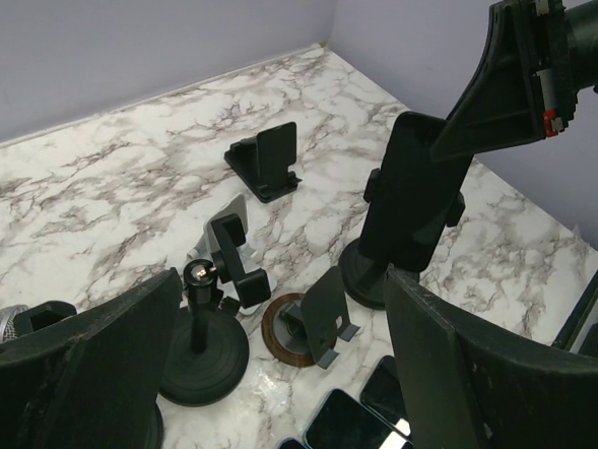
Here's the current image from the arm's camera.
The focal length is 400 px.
<question>From the camera, how far is the spot at pixel (374,249)?</question>
<answer>39.9 cm</answer>
<question>Any idea how far the spot at pixel (209,113) is from the spot at pixel (450,144)?</question>
<answer>48.3 cm</answer>
<question>Give me the direct distance from the spot at pixel (463,330) to the spot at pixel (515,216).</question>
<answer>70.4 cm</answer>
<question>Distance between the spot at pixel (374,249) and the spot at pixel (266,117) please</question>
<answer>41.2 cm</answer>
<question>Compare the spot at pixel (266,117) with the spot at pixel (234,346): which one is closer to the camera?</question>
<answer>The spot at pixel (234,346)</answer>
<question>From where this photo was taken, how far away is the spot at pixel (463,330)?</question>
<answer>8.8 cm</answer>
<question>camera to the spot at pixel (209,113) distance pls</question>
<answer>69.6 cm</answer>
